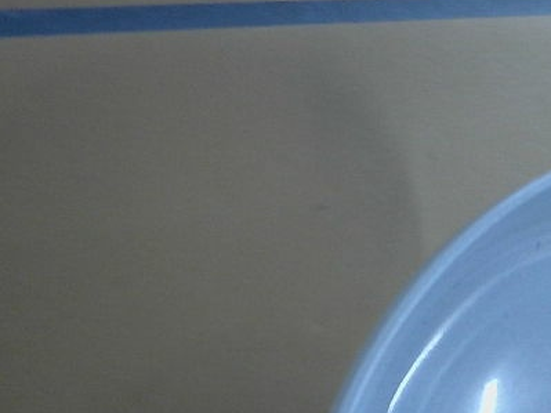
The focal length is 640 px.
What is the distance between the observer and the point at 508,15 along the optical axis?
31.1 centimetres

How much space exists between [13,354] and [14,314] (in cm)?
1.5

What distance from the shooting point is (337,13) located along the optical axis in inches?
10.70

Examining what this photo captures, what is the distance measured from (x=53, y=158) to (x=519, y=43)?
22.4cm

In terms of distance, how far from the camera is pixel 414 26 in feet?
0.95

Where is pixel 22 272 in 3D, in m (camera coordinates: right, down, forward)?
(-0.091, 0.024, 0.226)

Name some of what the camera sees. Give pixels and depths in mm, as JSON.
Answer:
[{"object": "plate", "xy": [530, 380], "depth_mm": 188}]

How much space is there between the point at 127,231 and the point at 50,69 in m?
0.06

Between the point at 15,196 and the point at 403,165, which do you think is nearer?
the point at 15,196

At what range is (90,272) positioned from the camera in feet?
0.78

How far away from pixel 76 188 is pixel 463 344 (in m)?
0.14

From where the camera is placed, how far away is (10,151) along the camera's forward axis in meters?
0.22

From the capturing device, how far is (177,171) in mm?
248

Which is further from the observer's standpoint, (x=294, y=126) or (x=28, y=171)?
(x=294, y=126)

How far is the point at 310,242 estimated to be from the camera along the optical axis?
0.28 m

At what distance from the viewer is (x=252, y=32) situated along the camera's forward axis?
25.7 centimetres

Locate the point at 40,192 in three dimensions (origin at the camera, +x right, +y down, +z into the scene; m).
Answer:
(-0.084, -0.005, 0.227)
